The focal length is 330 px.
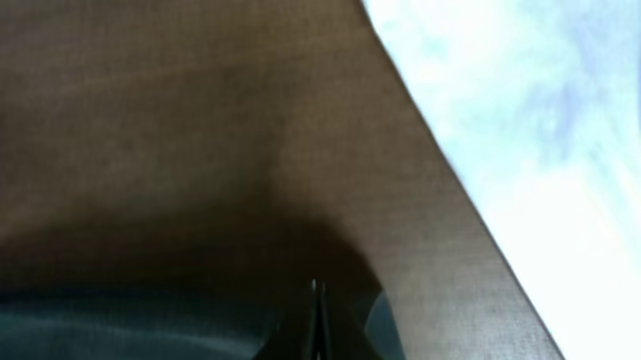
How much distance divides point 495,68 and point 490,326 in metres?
0.114

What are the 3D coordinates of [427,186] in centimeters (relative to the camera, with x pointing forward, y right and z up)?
(14.5, 4.9, -0.3)

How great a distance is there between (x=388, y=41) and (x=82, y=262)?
0.188 metres

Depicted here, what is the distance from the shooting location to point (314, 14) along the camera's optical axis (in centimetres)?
14.3

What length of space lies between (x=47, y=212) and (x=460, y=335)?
21.7cm

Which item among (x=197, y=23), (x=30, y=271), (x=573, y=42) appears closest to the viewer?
(x=573, y=42)

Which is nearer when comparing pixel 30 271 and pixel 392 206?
pixel 392 206

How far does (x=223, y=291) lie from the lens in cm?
16.2

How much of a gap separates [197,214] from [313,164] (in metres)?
0.063

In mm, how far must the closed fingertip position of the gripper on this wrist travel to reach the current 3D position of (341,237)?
59

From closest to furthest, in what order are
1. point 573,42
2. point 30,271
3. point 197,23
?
point 573,42
point 197,23
point 30,271

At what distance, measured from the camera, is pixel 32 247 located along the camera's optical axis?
6.80 inches

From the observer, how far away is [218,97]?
15.2cm

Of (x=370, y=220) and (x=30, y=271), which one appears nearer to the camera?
(x=370, y=220)

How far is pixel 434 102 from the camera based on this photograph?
0.138m

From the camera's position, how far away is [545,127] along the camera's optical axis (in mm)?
132

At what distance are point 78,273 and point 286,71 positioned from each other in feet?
0.500

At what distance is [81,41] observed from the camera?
0.158m

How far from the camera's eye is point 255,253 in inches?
6.21

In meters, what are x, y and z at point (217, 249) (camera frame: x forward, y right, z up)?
(0.160, -0.049, -0.035)

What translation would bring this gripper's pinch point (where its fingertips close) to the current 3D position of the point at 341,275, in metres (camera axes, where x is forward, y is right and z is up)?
(0.059, 0.011, -0.011)

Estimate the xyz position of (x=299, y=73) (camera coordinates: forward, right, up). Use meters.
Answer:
(0.147, -0.008, 0.048)

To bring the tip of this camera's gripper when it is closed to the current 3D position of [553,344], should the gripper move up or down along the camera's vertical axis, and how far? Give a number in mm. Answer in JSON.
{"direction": "down", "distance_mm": 40}

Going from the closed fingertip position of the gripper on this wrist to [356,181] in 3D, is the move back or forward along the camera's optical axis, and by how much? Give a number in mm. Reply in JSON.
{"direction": "forward", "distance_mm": 54}

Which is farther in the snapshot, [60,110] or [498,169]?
[60,110]

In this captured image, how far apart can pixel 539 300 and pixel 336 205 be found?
98 millimetres

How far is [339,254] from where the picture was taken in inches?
6.01
